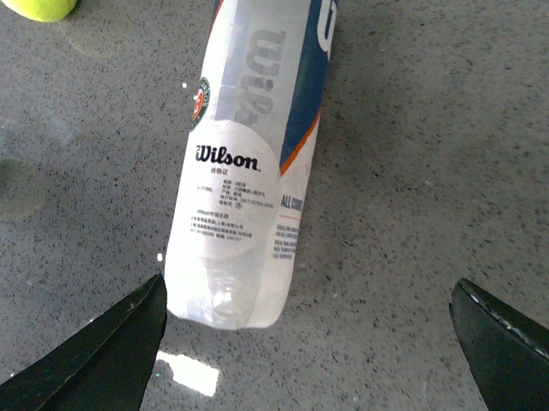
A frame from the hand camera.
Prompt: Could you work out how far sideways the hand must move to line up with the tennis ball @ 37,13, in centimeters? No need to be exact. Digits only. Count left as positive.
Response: 22

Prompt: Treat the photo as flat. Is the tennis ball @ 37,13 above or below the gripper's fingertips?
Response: above

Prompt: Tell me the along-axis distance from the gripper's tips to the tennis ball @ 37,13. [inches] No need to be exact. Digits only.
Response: 11

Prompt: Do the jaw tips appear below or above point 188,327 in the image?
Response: above

